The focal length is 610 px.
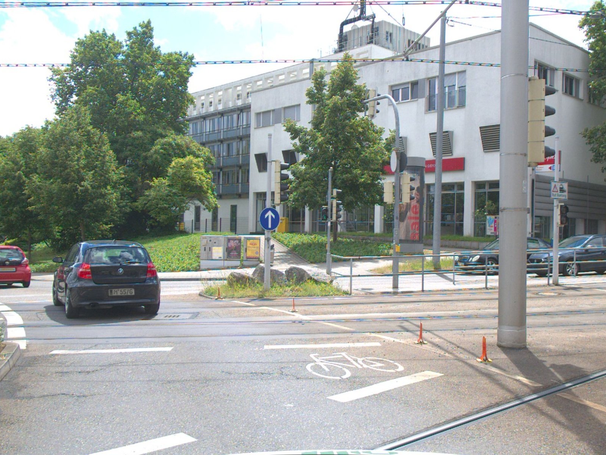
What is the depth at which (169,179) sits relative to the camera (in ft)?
170

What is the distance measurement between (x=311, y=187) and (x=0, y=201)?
21986 millimetres

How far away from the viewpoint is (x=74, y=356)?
334 inches

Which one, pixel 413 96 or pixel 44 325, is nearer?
pixel 44 325

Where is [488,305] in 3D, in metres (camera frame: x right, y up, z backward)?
(3.93, -1.57, -12.91)

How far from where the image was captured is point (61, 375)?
286 inches

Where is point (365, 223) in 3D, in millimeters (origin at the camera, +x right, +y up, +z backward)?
(4859, 285, -47482)

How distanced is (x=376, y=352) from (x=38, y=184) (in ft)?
124

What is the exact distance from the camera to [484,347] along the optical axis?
827 cm

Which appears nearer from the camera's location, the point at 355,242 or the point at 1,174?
the point at 355,242

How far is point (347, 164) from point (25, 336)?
23.6 metres

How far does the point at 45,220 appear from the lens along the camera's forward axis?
119ft

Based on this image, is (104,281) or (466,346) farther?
(104,281)

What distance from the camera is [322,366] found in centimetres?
750

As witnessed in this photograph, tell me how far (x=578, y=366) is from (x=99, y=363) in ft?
19.3

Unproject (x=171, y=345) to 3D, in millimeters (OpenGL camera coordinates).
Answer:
(-1913, -1628, -8922)

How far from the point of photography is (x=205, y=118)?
73203 mm

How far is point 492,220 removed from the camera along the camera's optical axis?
33.9 meters

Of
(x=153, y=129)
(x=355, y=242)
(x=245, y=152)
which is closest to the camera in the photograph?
(x=355, y=242)

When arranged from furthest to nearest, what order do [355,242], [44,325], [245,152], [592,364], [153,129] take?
1. [245,152]
2. [153,129]
3. [355,242]
4. [44,325]
5. [592,364]

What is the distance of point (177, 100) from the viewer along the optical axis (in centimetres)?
5771

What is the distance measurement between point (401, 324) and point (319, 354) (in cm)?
299

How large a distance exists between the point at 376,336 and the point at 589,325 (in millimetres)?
3660
